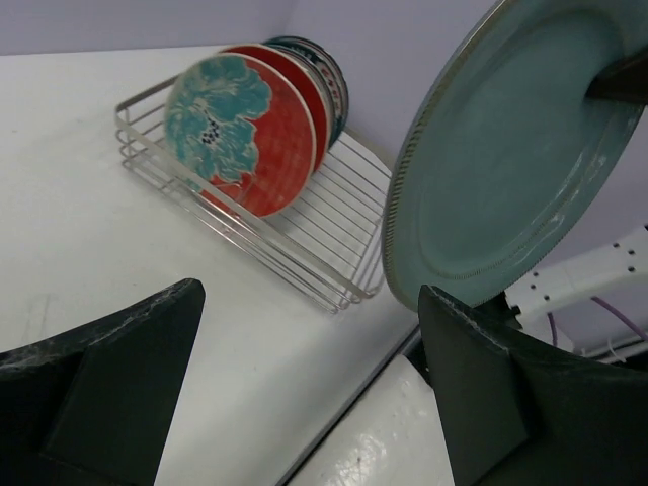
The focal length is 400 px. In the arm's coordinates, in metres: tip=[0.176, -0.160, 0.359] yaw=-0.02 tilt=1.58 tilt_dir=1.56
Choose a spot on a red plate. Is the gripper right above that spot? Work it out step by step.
Red plate: at (270, 56)
Where the gripper would land: (157, 464)
Error right in the image ≈ -0.011 m (measured in the arm's xy plane; from this camera angle, the point appears right of the landing spot)
Error up in the image ≈ 0.431 m
Image right, in the arm's axes = (cos(yaw), sin(yaw)) = (cos(-0.02), sin(-0.02)) = (1.000, -0.020)
Image up, in the arm's axes = (-sin(yaw), cos(yaw)) = (0.020, 1.000)
Move = error right * image right + error up * image up = -0.011 * (1.000, -0.020) + 0.431 * (0.020, 1.000) = (-0.002, 0.431) m
Target = tip + move = (0.176, -0.160) + (-0.002, 0.431) = (0.174, 0.271) m
Length of the move = sqrt((-0.002)^2 + 0.431^2) = 0.431 m
Lined up (within 0.02 m)? 0.431 >= 0.02, so no
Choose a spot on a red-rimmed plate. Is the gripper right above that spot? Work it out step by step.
Red-rimmed plate: at (239, 127)
Where the gripper would land: (157, 464)
Error right in the image ≈ -0.018 m (measured in the arm's xy plane; from this camera angle, the point appears right of the landing spot)
Error up in the image ≈ 0.380 m
Image right, in the arm's axes = (cos(yaw), sin(yaw)) = (cos(-0.02), sin(-0.02)) = (1.000, -0.020)
Image up, in the arm's axes = (-sin(yaw), cos(yaw)) = (0.020, 1.000)
Move = error right * image right + error up * image up = -0.018 * (1.000, -0.020) + 0.380 * (0.020, 1.000) = (-0.010, 0.380) m
Target = tip + move = (0.176, -0.160) + (-0.010, 0.380) = (0.166, 0.220) m
Length of the move = sqrt((-0.010)^2 + 0.380^2) = 0.380 m
Lined up (within 0.02 m)? 0.380 >= 0.02, so no
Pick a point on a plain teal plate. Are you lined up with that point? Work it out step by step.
Plain teal plate: at (509, 154)
Where the gripper would land: (157, 464)
Error right in the image ≈ 0.115 m
Error up in the image ≈ 0.114 m
Image right, in the arm's axes = (cos(yaw), sin(yaw)) = (cos(-0.02), sin(-0.02)) = (1.000, -0.020)
Image up, in the arm's axes = (-sin(yaw), cos(yaw)) = (0.020, 1.000)
Move = error right * image right + error up * image up = 0.115 * (1.000, -0.020) + 0.114 * (0.020, 1.000) = (0.117, 0.112) m
Target = tip + move = (0.176, -0.160) + (0.117, 0.112) = (0.293, -0.048) m
Length of the move = sqrt(0.117^2 + 0.112^2) = 0.162 m
Lined up (within 0.02 m)? 0.162 >= 0.02, so no
